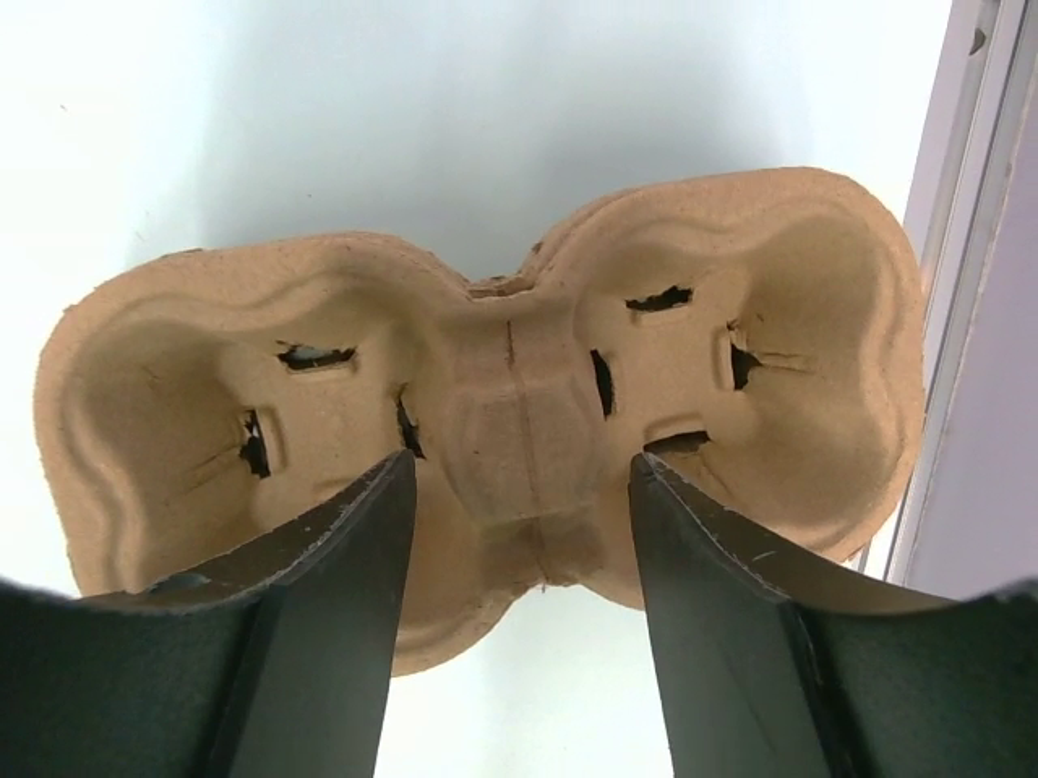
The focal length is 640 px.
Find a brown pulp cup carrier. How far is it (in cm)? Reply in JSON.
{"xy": [722, 324], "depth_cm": 18.8}
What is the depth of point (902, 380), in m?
0.16
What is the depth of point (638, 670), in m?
0.24
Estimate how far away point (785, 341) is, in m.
0.18
